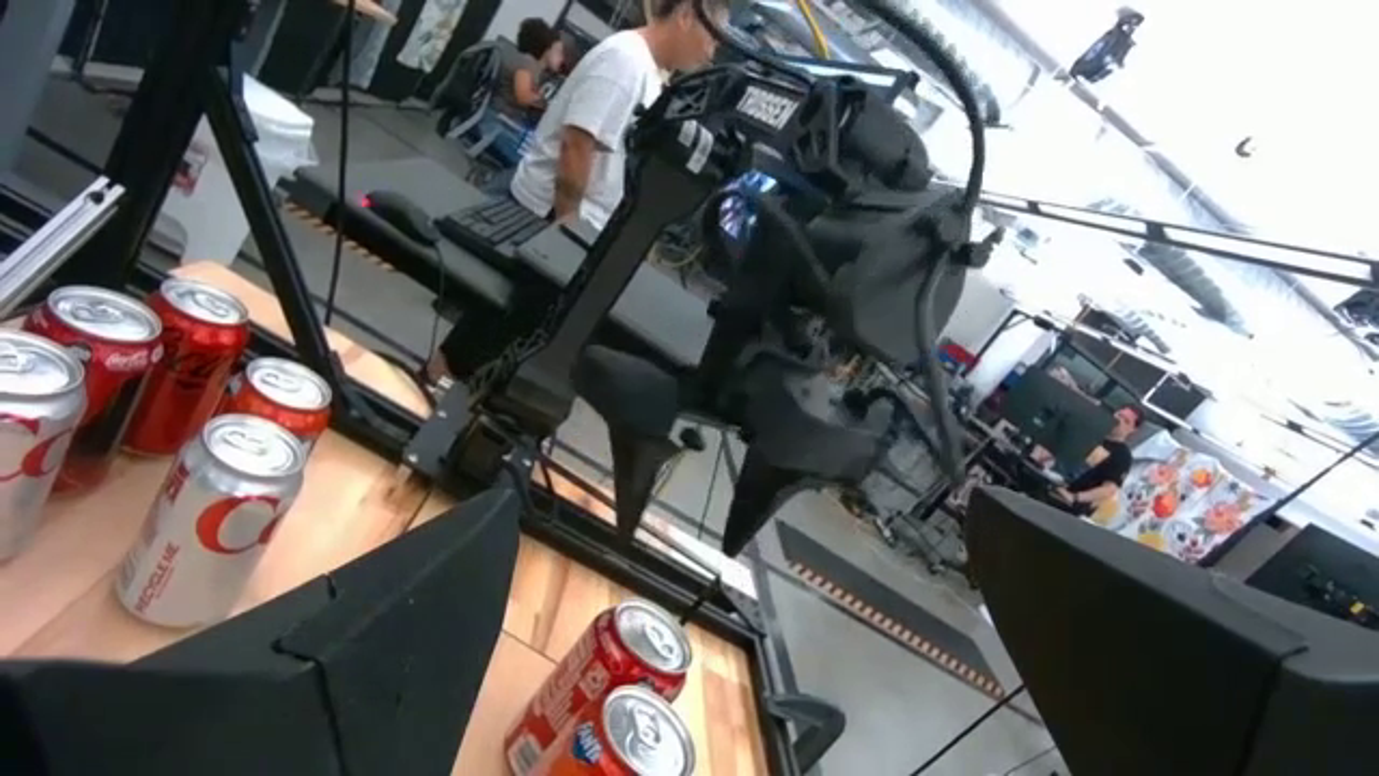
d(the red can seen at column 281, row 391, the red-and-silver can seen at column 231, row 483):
0.096 m
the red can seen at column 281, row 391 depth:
0.457 m
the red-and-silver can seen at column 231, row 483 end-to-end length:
0.131 m
